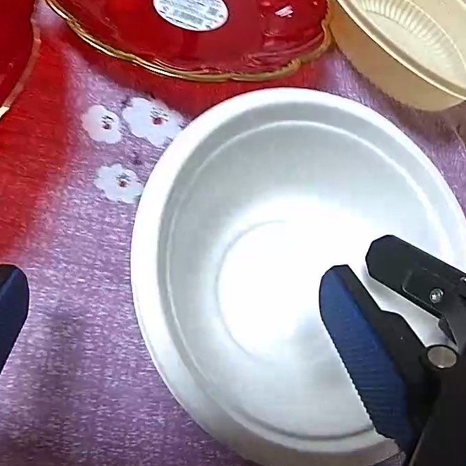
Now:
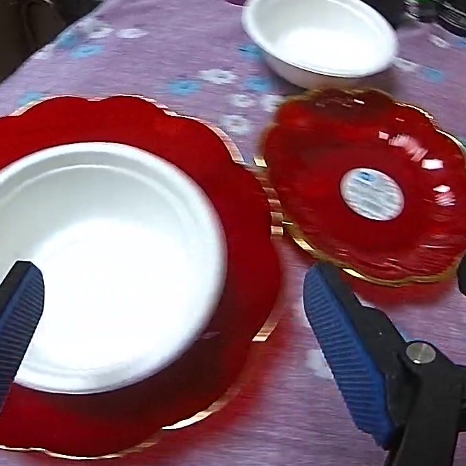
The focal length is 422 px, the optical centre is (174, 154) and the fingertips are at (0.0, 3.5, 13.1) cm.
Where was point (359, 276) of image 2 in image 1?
[165, 73]
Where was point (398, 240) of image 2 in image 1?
[220, 49]
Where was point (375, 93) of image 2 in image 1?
out of view
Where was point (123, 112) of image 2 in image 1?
out of view
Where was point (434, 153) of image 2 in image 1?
out of view
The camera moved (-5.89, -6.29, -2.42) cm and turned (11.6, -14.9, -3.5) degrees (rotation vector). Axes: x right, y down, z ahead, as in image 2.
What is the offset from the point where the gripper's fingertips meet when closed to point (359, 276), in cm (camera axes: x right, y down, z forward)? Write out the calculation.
Same point in image 1: (165, 73)
Lens distortion: too large to triangulate
Depth ≈ 19.8 cm
Right of the camera ≈ 9.6 cm
Down from the camera ≈ 6.4 cm
Offset = (right, down, depth) − fingertips = (9.6, 6.4, 19.8) − (0.0, 3.5, 13.1) = (9.6, 2.9, 6.7) cm
Between the fingers? no
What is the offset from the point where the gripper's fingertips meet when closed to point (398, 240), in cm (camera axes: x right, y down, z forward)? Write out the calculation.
Same point in image 1: (220, 49)
Lens distortion: too large to triangulate
Depth ≈ 23.9 cm
Right of the camera ≈ 14.3 cm
Down from the camera ≈ 5.6 cm
Offset = (right, down, depth) − fingertips = (14.3, 5.6, 23.9) − (0.0, 3.5, 13.1) = (14.3, 2.1, 10.8) cm
Between the fingers? no
